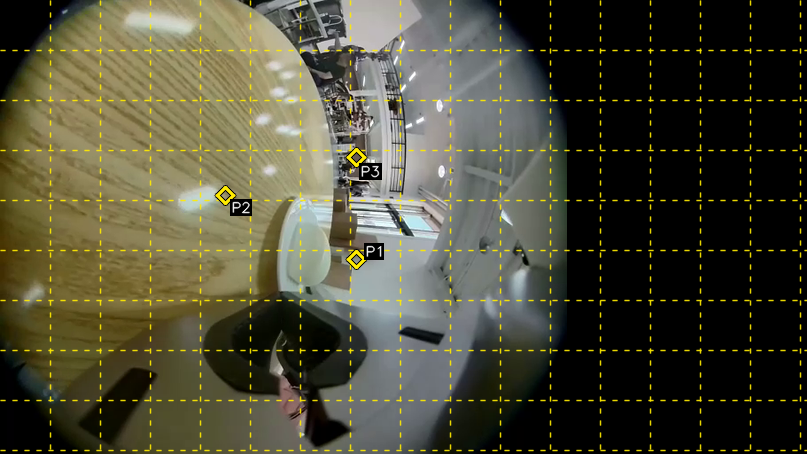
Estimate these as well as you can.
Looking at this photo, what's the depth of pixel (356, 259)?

237 cm

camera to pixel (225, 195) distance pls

7 cm

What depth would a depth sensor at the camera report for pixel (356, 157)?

534 cm

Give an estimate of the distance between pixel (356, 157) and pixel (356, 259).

527 cm

